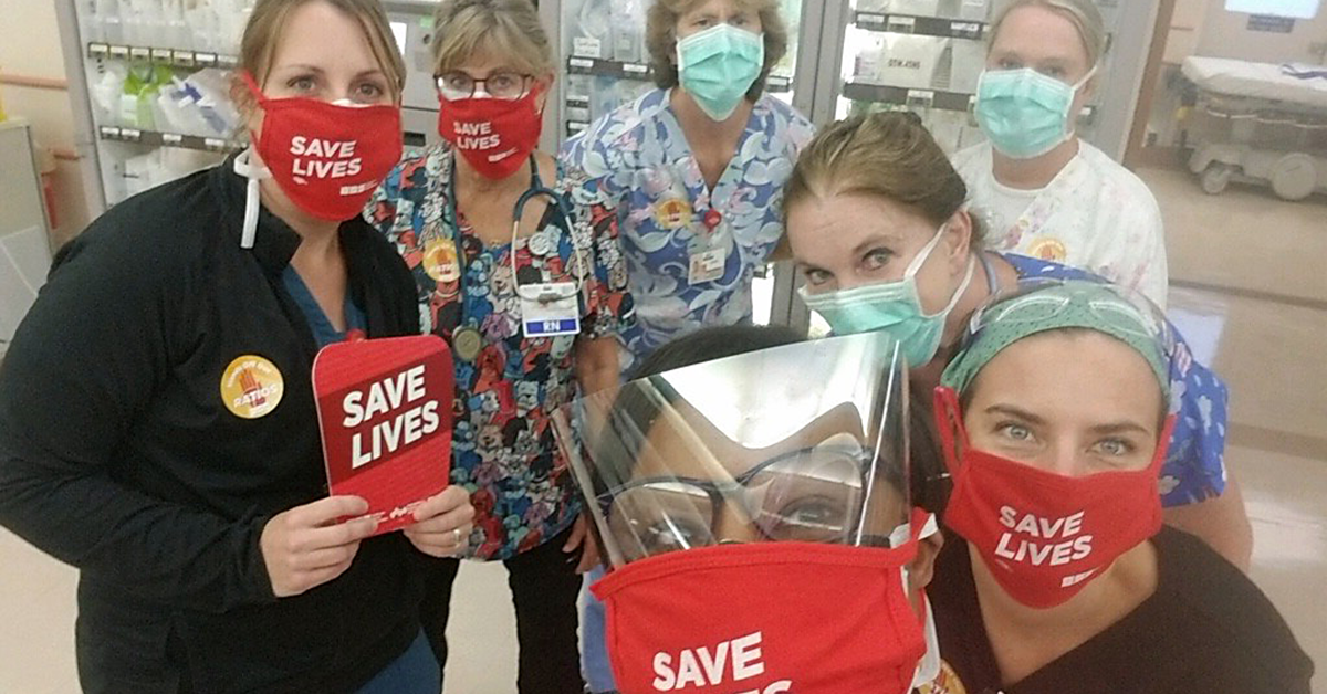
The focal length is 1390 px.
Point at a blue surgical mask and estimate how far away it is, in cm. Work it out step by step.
Location: (890, 309)
Edge pixels: (807, 306), (957, 303)
Size in the image = sqrt((957 - 807)^2 + (306 - 303)^2) = 150 px
True size: about 12.7 cm
Depth = focal length * true size / size in the image = 1390 * 12.7 / 150 = 117.7 cm
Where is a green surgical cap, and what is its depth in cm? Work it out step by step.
Location: (1061, 316)
Edge pixels: (973, 335), (1163, 318)
Size in the image = sqrt((1163 - 973)^2 + (335 - 318)^2) = 191 px
True size: about 13.3 cm
Depth = focal length * true size / size in the image = 1390 * 13.3 / 191 = 96.8 cm
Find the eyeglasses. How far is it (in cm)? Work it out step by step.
Location: (755, 491)
Edge pixels: (609, 523), (864, 486)
Size in the image = sqrt((864 - 609)^2 + (523 - 486)^2) = 258 px
True size: about 15.1 cm
Depth = focal length * true size / size in the image = 1390 * 15.1 / 258 = 81.4 cm
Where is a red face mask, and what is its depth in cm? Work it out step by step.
Location: (1044, 515)
Edge pixels: (954, 486), (1150, 536)
Size in the image = sqrt((1150 - 954)^2 + (536 - 486)^2) = 202 px
True size: about 13.3 cm
Depth = focal length * true size / size in the image = 1390 * 13.3 / 202 = 91.5 cm
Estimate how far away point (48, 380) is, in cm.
93.6
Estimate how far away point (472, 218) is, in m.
1.460
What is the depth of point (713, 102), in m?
1.686
